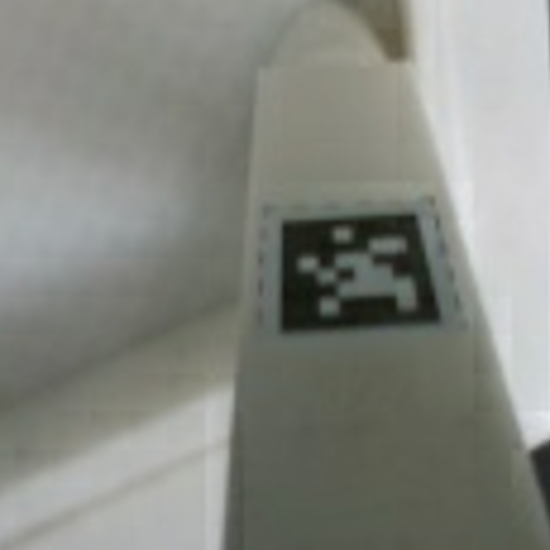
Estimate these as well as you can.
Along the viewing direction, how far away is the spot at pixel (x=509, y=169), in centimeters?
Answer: 15.8 cm
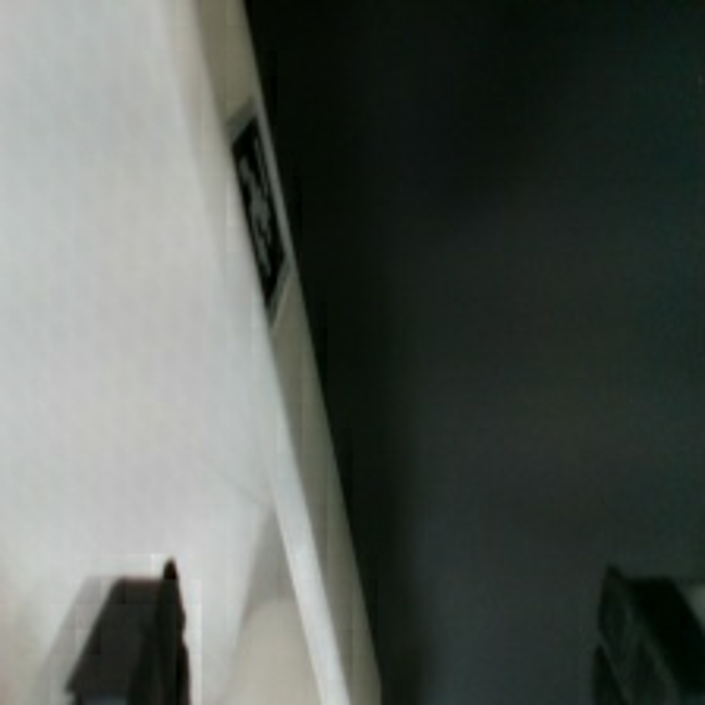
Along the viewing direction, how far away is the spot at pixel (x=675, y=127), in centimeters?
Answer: 11.7 cm
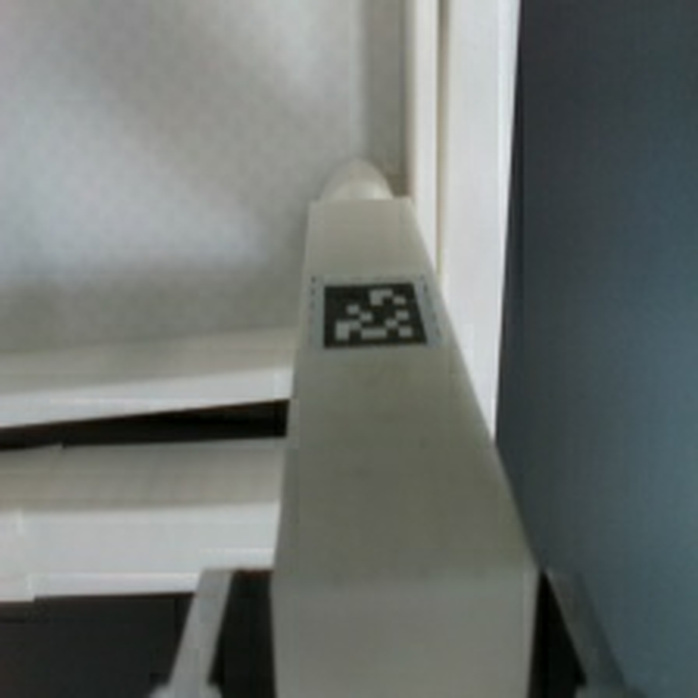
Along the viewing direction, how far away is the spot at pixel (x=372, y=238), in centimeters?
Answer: 13.6 cm
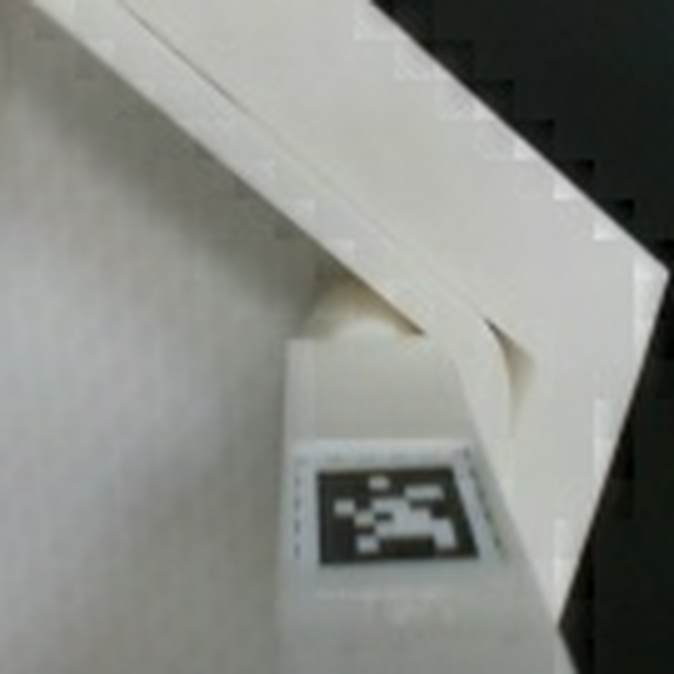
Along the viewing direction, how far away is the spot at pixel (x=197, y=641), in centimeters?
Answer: 19.3 cm
